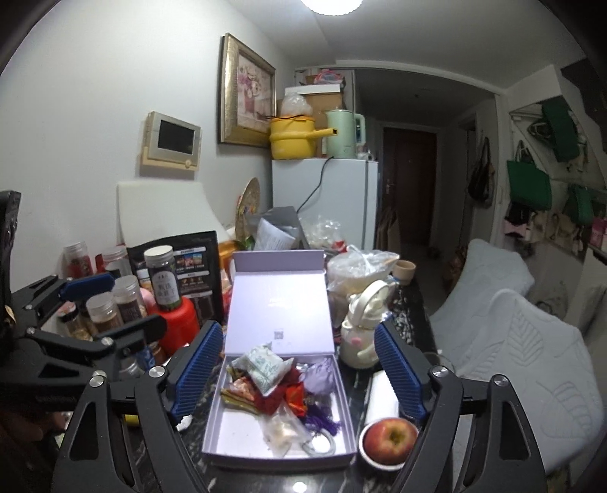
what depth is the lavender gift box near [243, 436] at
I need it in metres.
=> 0.31 metres.
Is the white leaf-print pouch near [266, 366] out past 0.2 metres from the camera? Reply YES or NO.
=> YES.
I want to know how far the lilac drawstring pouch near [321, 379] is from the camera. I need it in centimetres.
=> 36 centimetres.
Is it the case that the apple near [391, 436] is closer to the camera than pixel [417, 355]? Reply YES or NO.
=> NO.
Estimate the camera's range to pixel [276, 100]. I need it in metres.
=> 1.10 metres.
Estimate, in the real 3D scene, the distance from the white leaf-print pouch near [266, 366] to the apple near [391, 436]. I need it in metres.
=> 0.24 metres.
